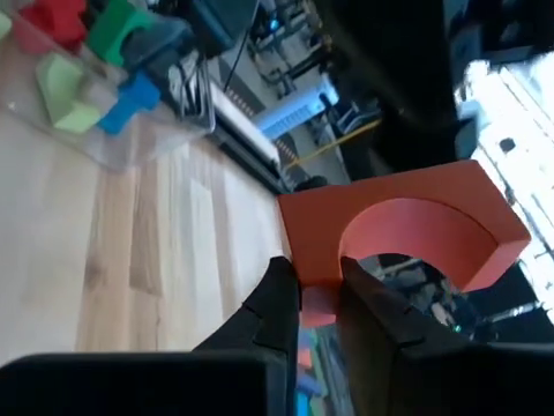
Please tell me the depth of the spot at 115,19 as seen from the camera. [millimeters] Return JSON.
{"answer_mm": 370}

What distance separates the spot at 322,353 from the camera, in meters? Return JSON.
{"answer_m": 0.585}

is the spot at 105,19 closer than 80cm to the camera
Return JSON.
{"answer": true}

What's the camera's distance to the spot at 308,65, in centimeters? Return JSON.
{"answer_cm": 492.4}

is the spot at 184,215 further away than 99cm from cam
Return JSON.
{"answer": false}

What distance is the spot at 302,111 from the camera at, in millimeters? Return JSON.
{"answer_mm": 2124}

